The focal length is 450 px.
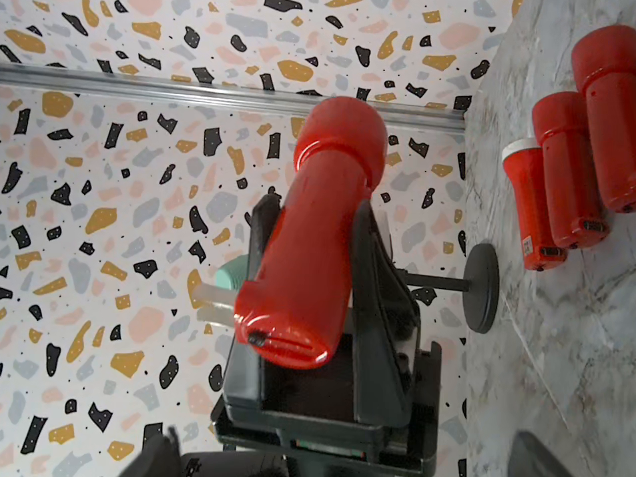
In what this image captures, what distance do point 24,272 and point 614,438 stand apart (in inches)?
35.88

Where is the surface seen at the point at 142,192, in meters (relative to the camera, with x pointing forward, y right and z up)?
(0.871, -0.331, 0.085)

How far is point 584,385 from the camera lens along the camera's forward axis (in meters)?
0.359

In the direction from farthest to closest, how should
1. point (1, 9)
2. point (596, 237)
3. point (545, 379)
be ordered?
1. point (1, 9)
2. point (545, 379)
3. point (596, 237)

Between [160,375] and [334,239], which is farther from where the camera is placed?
[160,375]

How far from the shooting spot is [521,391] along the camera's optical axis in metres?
0.481

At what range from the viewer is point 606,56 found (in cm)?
29.2

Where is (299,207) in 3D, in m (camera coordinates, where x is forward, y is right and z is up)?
(0.179, -0.007, 0.012)

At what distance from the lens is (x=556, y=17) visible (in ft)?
1.477

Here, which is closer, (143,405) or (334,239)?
(334,239)

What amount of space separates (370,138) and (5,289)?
869 millimetres

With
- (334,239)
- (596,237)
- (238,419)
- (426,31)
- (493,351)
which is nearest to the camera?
(334,239)

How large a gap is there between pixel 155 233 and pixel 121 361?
0.211m

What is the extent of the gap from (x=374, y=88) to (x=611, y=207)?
597mm

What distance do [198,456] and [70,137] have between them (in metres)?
0.811

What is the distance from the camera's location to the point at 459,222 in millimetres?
825

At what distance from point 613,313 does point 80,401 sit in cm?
78.7

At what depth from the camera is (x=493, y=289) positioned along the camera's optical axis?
56.7 cm

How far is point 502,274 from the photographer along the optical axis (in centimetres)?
56.1

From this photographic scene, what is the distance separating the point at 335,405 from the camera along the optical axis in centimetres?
19.0

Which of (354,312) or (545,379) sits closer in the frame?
(354,312)

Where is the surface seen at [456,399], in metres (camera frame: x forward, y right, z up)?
(0.743, 0.228, -0.243)

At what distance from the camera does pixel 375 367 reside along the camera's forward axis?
0.174 meters
